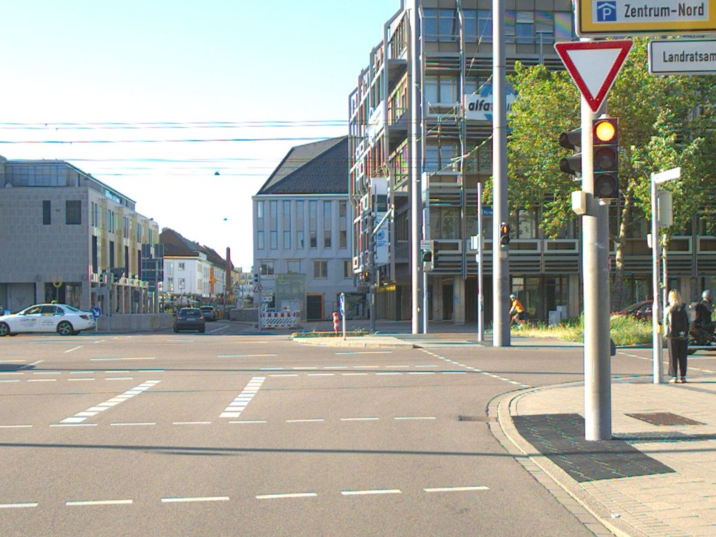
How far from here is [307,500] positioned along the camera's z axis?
790 centimetres

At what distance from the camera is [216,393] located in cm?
1694

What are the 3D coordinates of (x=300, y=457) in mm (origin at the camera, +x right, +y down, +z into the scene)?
(-545, 1711, 10029)

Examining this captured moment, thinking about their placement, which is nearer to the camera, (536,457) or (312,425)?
(536,457)

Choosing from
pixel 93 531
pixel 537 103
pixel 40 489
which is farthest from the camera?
pixel 537 103

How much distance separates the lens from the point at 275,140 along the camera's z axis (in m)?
37.4

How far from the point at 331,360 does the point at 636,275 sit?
50.7 metres

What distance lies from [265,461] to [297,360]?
48.9ft

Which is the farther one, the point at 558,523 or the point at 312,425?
the point at 312,425

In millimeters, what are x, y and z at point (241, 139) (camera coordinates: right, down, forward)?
(-4053, -4270, 37137)

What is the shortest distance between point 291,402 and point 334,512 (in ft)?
25.5

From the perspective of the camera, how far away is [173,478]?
8.82m

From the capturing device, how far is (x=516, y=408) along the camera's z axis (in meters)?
14.3

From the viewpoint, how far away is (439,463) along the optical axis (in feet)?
32.1

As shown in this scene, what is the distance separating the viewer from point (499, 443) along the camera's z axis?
1116cm

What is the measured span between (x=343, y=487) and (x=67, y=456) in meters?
3.04

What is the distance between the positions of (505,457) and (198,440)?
331 centimetres

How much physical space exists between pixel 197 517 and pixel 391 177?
60359mm

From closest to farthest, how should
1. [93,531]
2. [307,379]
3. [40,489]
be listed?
[93,531] < [40,489] < [307,379]

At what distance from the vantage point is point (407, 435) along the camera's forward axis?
1166 centimetres

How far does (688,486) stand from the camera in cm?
829

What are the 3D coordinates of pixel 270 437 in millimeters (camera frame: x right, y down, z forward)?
(-960, 1760, 11591)

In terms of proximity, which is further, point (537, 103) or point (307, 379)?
point (537, 103)
